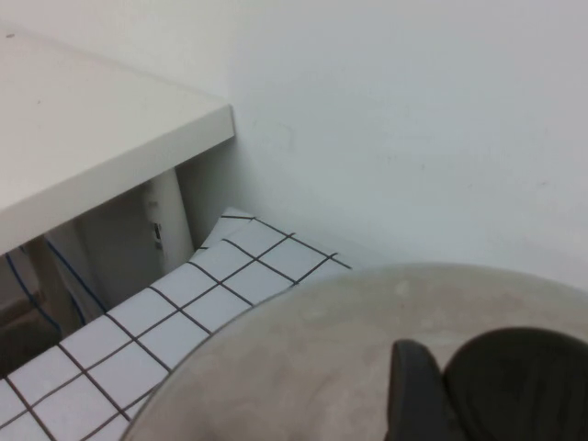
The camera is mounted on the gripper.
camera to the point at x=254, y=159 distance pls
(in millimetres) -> 537 millimetres
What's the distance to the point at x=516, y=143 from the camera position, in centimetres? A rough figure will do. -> 35 centimetres
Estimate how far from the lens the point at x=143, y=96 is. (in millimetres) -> 558 millimetres
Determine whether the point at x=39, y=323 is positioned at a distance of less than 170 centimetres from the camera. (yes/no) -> yes
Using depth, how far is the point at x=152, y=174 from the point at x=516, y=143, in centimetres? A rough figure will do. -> 30 centimetres
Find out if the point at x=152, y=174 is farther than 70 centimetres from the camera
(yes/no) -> no
